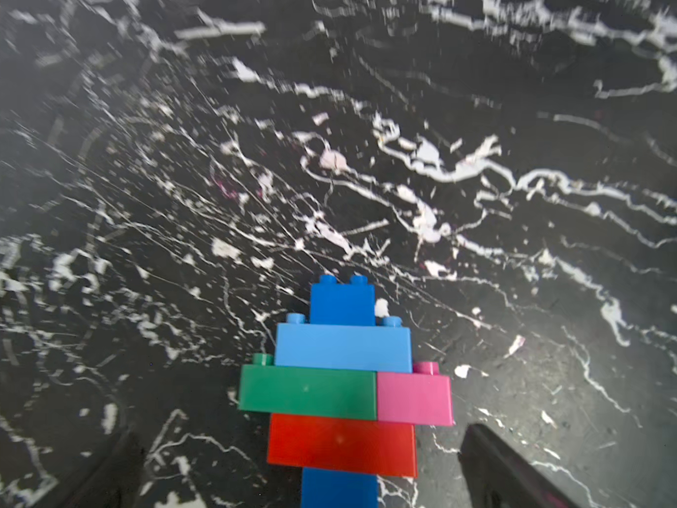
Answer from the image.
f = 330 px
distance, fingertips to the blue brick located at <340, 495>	6 centimetres
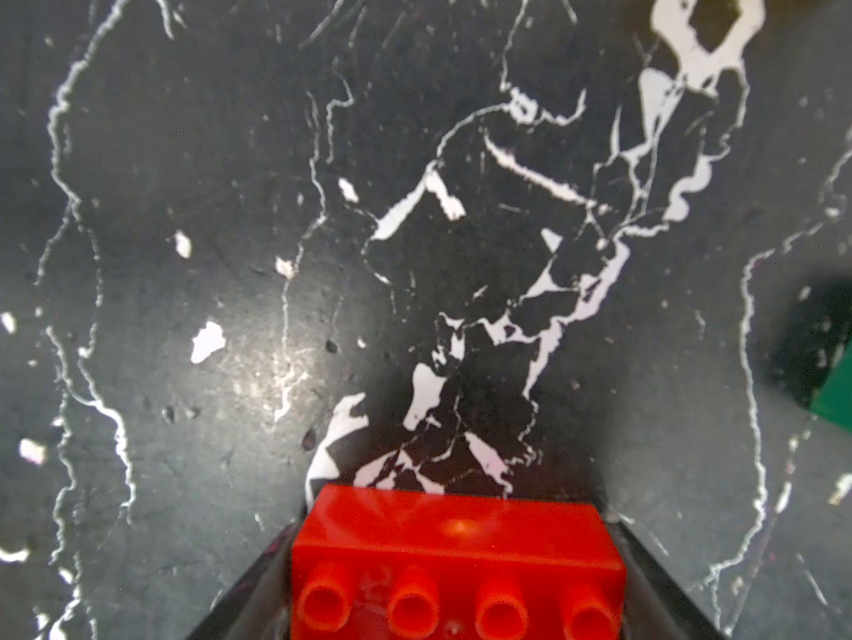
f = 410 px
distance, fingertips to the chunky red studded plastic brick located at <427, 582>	2 centimetres
